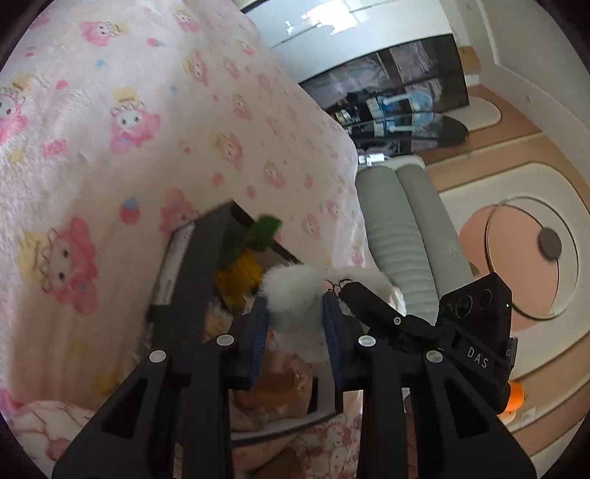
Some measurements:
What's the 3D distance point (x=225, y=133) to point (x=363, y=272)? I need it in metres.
0.38 m
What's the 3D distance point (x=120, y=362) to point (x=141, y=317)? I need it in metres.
0.06 m
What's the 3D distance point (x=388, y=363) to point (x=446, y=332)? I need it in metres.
0.06 m
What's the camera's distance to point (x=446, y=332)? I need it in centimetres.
10 cm
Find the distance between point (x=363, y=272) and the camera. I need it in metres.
0.14 m
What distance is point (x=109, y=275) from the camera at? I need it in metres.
0.17 m
